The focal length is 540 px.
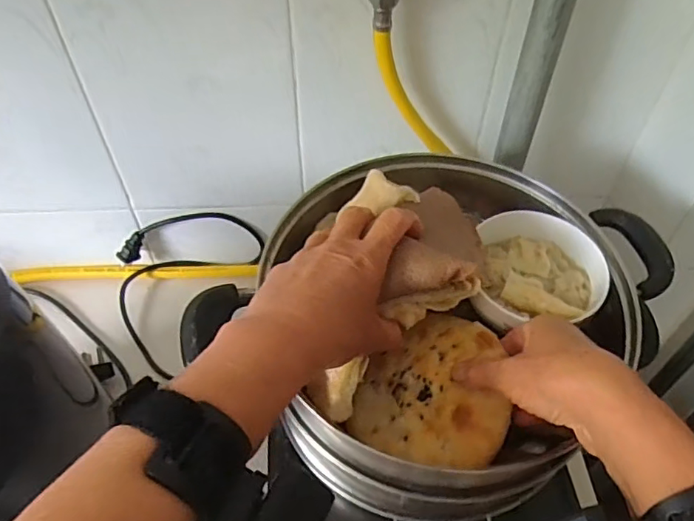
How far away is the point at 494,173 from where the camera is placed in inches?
18.74

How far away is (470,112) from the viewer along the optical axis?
587mm

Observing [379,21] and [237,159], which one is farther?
[237,159]

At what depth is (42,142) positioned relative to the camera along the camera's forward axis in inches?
23.72

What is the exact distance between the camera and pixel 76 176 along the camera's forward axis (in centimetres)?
64.2

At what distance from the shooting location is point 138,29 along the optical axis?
0.509m

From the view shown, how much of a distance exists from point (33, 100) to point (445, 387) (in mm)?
484

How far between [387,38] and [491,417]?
33.4 cm

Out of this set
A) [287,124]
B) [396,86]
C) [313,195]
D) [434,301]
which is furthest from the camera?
[287,124]

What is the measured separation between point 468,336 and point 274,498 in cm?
19.8

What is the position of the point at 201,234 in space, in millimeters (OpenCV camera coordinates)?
(-188, -33, 728)

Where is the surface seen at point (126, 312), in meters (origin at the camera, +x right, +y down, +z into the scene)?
(-0.271, 0.065, 0.697)

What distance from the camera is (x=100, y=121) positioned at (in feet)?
1.897

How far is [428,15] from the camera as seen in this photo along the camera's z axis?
1.662 ft

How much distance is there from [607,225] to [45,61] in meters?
0.528

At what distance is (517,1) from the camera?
49.3 cm

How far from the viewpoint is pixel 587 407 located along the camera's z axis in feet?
0.869

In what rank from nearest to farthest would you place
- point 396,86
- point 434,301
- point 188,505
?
point 188,505
point 434,301
point 396,86

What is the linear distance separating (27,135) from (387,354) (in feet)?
1.500

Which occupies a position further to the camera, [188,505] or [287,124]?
[287,124]

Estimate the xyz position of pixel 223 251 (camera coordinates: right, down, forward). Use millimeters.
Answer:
(-164, -12, 746)

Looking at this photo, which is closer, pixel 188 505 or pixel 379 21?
pixel 188 505

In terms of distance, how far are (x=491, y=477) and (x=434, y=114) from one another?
1.223 feet
